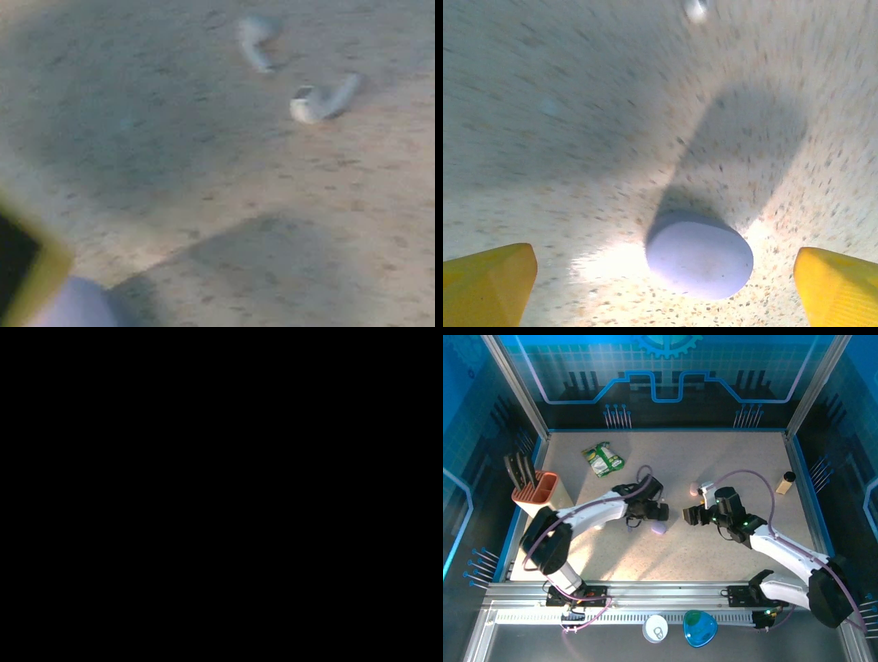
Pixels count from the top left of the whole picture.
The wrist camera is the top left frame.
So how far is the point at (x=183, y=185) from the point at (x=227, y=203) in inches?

0.9 in

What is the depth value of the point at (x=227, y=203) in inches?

10.6 in

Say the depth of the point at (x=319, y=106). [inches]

10.4 in

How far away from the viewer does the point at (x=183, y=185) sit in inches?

11.1 in

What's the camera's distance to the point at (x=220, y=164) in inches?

11.1 in

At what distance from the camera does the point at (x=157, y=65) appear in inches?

12.7 in

